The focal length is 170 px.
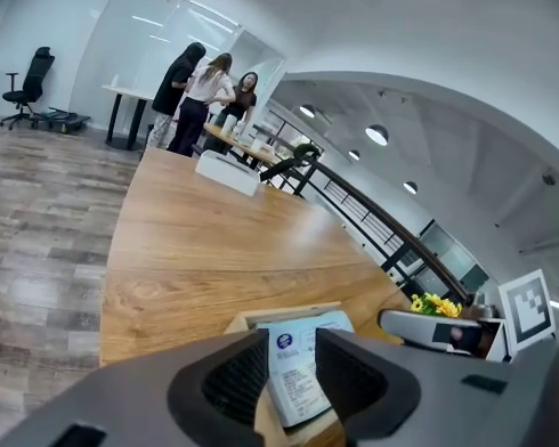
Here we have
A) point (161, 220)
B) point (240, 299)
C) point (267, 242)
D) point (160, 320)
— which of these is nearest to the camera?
point (160, 320)

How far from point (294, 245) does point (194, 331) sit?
1.129 feet

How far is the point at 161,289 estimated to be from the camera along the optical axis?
0.621 feet

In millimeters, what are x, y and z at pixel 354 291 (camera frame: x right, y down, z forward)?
(213, 192, 438)

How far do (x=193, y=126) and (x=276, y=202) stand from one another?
170.8 centimetres

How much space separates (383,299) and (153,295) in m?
0.63

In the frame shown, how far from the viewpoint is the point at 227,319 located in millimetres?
202

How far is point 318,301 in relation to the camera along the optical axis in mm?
327

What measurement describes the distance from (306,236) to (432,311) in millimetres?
460

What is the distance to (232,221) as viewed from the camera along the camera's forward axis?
40.7 centimetres

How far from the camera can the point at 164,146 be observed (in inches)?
78.96

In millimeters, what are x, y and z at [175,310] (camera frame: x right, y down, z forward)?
(-129, 101, 176)

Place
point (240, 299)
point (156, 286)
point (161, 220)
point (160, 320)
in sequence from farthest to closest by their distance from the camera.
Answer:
point (161, 220), point (240, 299), point (156, 286), point (160, 320)

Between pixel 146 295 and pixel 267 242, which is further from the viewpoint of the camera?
pixel 267 242

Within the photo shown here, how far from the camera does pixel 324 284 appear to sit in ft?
1.28

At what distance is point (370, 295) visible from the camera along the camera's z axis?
46.2cm

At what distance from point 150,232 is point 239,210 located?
247 millimetres

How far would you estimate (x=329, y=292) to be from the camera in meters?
0.37

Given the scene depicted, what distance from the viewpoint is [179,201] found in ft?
1.19

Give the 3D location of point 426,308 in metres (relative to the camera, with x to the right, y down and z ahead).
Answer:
(0.432, 0.240, 0.365)

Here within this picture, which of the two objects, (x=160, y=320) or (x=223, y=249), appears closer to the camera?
(x=160, y=320)

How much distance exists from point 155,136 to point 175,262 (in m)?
2.29

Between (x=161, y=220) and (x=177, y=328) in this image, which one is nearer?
(x=177, y=328)
